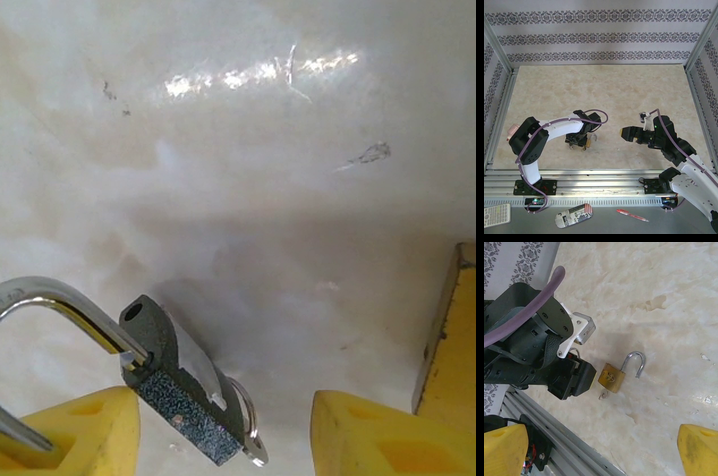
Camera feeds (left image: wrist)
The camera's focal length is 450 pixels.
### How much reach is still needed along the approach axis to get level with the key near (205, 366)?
Roughly 1.4 centimeters.

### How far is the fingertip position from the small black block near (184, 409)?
Roughly 0.9 centimeters.

